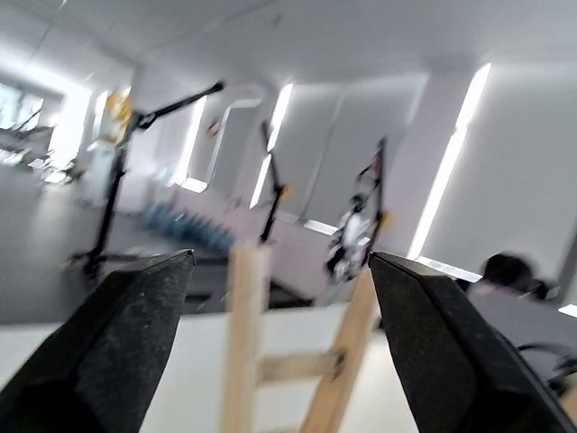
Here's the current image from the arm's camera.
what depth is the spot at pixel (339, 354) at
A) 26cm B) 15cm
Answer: A
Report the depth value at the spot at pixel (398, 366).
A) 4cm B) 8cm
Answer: B
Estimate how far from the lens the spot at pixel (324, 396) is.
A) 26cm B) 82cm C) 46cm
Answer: A
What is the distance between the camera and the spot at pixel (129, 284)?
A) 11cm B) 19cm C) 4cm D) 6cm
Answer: D
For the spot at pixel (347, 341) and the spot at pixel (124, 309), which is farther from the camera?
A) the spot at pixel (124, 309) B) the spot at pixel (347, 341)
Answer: B
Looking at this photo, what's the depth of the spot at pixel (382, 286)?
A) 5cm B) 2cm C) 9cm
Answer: C
